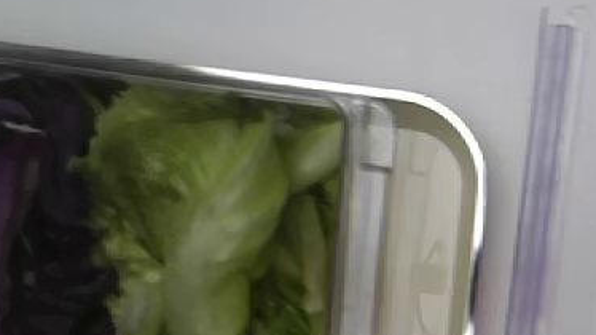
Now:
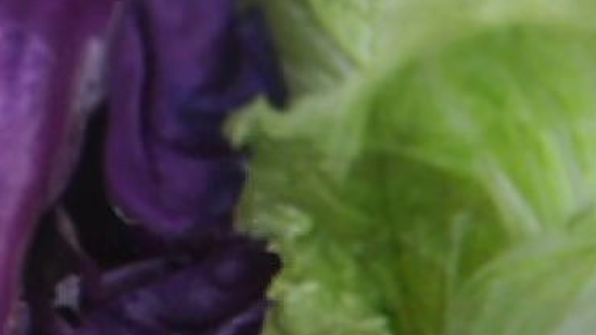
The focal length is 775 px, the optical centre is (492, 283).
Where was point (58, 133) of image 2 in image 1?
[19, 198]
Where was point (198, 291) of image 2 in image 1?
[83, 260]
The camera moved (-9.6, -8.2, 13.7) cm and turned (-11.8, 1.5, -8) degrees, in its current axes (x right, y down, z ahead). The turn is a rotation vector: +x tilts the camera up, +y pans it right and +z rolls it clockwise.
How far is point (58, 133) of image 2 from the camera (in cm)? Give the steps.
In image 1: (19, 198)
Lens distortion: too large to triangulate
Depth ≈ 10.7 cm
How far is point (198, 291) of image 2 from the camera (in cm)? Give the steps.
In image 1: (83, 260)
Lens distortion: small
Corrected for the turn = (83, 260) rotated by (11.8, -1.5, 8) degrees = (60, 34)
Shift in y = 34 - 291 = -257 px
Pixels from centre = 34 - 283 = -249 px
Depth = (focal length * move down - pixels from centre * move ahead) / shift = (775 * (-8.2) - (-249) * 13.7) / (-257) = (-6355 - (-3411.3)) / (-257) = -2943.7 / (-257) = 11.5 cm
